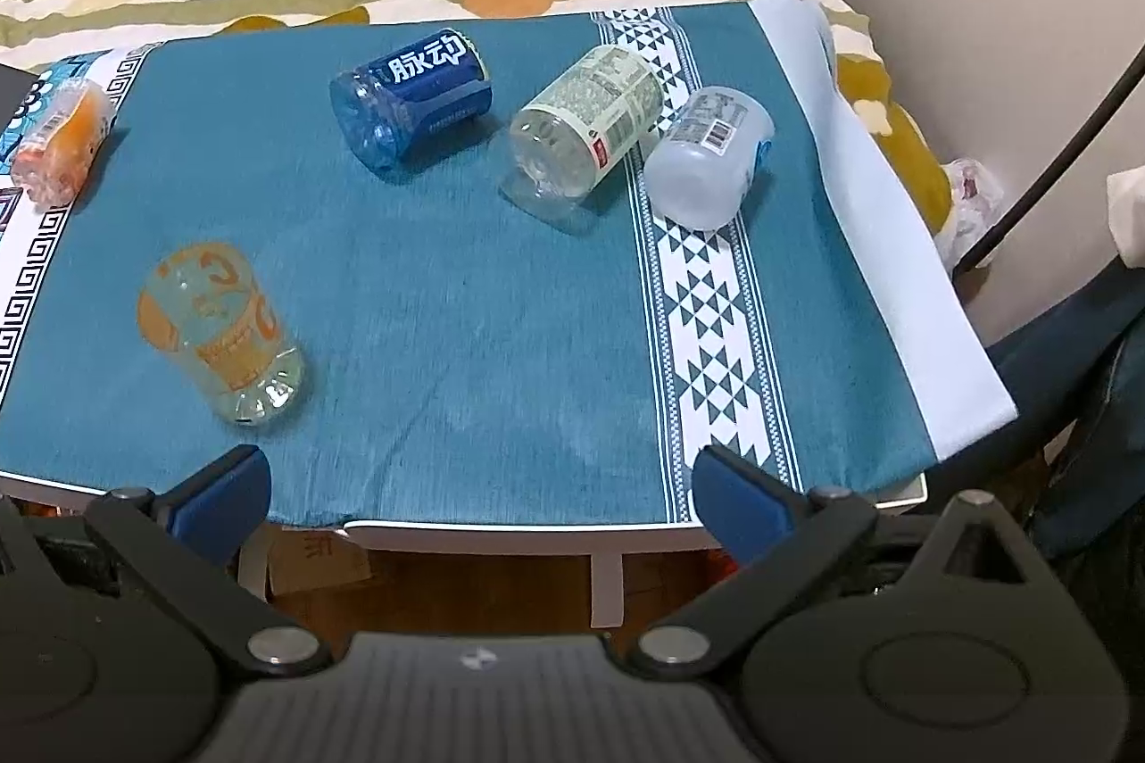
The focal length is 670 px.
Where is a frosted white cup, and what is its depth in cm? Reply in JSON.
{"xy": [710, 157], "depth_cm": 33.8}
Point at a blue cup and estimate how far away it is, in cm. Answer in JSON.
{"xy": [412, 99], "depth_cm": 37.9}
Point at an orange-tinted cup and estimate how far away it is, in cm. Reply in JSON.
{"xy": [61, 149], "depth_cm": 39.0}
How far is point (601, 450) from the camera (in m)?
0.314
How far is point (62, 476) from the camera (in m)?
0.310
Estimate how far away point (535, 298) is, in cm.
36.3
